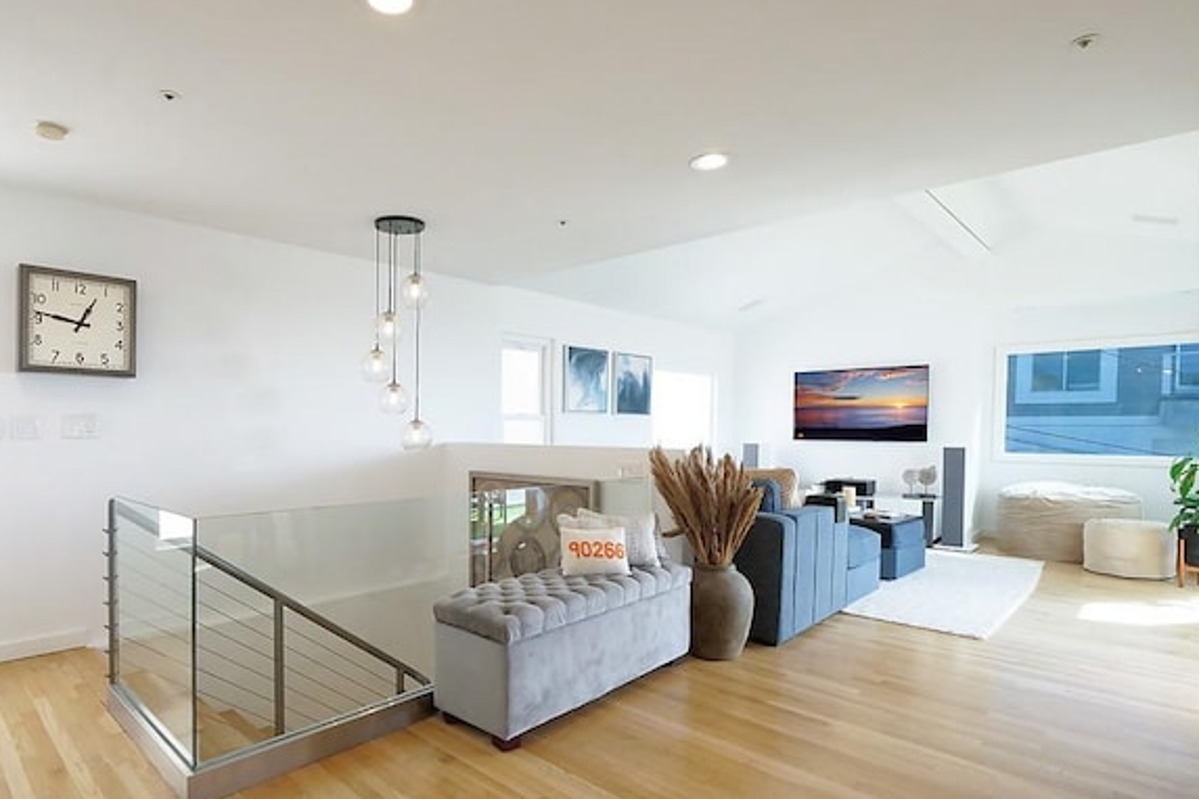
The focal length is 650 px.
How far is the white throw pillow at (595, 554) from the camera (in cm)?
325.6
